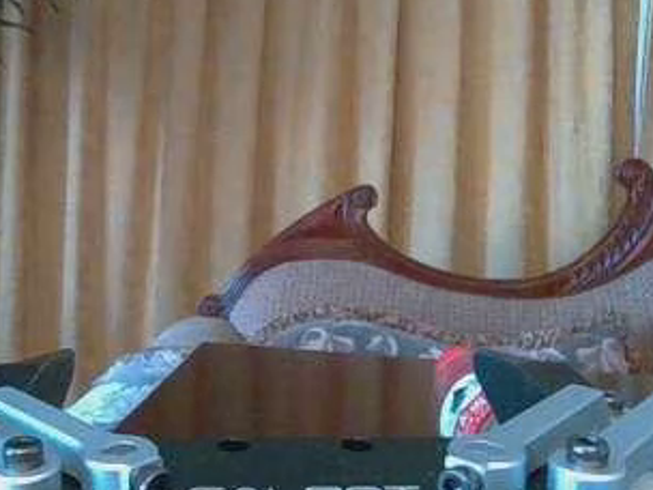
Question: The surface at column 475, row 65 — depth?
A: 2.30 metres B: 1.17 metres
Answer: A

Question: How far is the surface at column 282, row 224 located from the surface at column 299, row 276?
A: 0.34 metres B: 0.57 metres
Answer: B

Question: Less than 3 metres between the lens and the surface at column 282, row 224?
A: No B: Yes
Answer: B

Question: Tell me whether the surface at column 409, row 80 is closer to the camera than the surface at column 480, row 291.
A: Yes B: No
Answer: B

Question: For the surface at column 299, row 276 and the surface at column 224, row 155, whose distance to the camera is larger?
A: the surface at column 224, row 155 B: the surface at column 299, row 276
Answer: A

